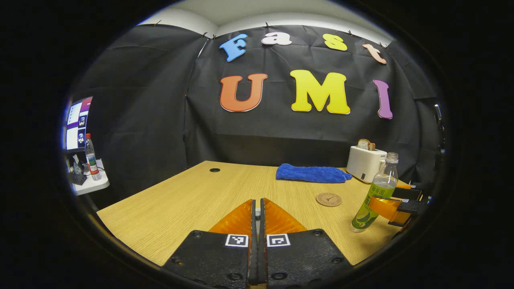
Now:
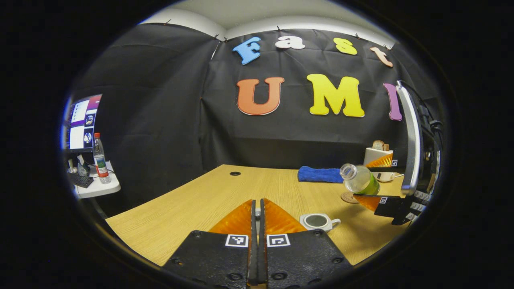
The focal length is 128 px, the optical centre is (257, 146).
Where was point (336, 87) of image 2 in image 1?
[321, 83]
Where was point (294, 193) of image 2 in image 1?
[270, 191]
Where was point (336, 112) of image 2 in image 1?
[319, 109]
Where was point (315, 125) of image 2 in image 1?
[297, 122]
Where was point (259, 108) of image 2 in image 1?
[241, 105]
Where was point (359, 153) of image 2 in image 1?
[343, 152]
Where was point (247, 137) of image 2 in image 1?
[228, 133]
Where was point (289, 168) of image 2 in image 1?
[270, 165]
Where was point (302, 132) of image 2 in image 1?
[282, 129]
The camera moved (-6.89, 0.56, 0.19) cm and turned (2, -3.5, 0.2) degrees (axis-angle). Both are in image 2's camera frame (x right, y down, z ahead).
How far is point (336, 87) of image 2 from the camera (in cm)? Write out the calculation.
In image 1: (321, 83)
Lens distortion: too large to triangulate
Estimated depth ≈ 58.3 cm
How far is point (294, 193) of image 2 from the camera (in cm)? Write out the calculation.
In image 1: (270, 191)
Lens distortion: too large to triangulate
Estimated depth ≈ 41.7 cm
